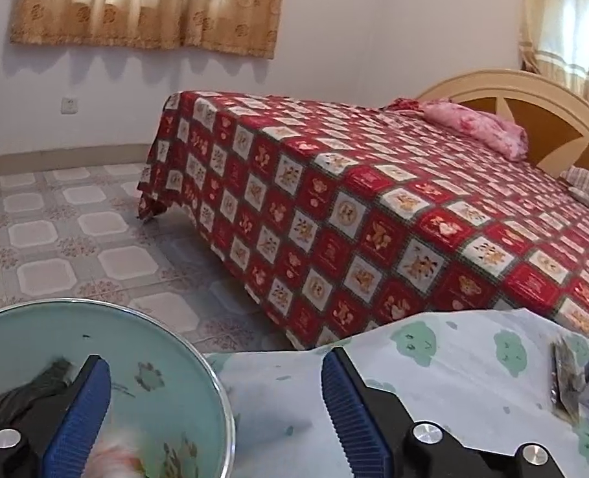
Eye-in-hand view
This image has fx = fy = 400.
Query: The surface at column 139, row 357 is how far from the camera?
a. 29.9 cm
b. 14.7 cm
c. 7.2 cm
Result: a
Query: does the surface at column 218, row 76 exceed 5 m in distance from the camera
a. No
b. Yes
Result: a
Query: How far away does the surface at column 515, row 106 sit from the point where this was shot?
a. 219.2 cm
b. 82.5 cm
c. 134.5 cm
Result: a
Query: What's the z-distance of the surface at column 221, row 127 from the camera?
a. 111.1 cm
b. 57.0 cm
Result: a
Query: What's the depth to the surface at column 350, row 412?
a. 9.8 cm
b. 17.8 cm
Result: a
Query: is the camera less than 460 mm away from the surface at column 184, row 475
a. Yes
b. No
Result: a
